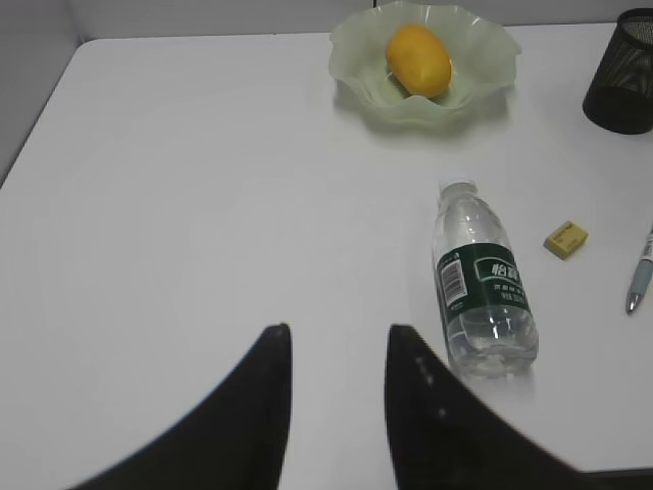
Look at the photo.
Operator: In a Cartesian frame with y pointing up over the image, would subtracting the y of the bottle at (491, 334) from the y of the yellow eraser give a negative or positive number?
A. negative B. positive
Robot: B
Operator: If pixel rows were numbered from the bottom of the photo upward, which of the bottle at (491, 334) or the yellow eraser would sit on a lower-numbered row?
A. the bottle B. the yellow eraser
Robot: A
